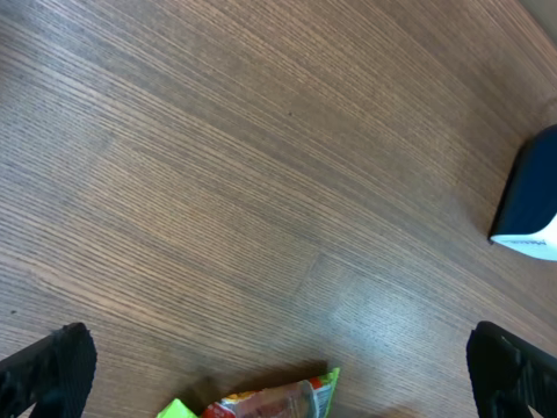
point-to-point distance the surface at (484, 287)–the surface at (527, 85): 19.4cm
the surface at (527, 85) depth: 34.7cm
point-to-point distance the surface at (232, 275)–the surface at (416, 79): 21.1cm
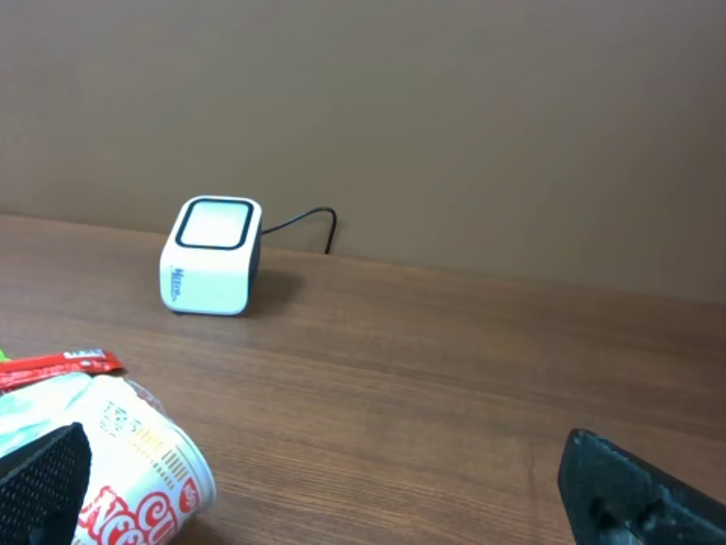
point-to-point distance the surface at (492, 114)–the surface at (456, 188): 9.1cm
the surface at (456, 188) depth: 59.4cm
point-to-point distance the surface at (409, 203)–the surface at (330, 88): 16.5cm
